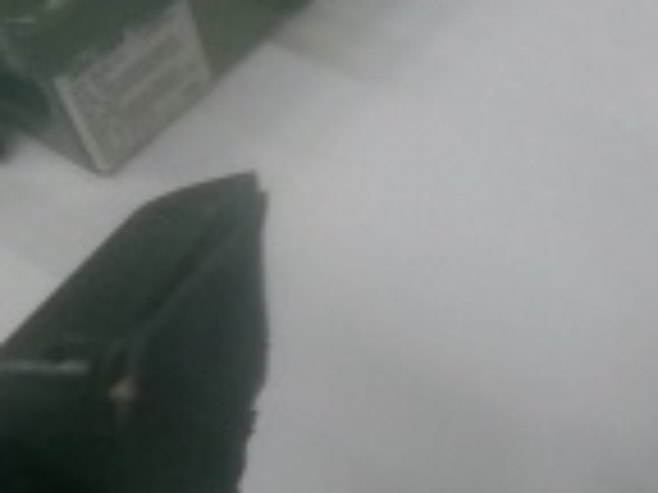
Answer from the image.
The spot at (546,212) lies at roughly 20.3 cm from the camera.
Going straight from the spot at (235,294) to the spot at (148,52) covers 14.3 cm.
Measured from the camera, the spot at (326,98) is 23.4 cm away.
Judging by eye, the spot at (235,294) is 8.8 cm from the camera.
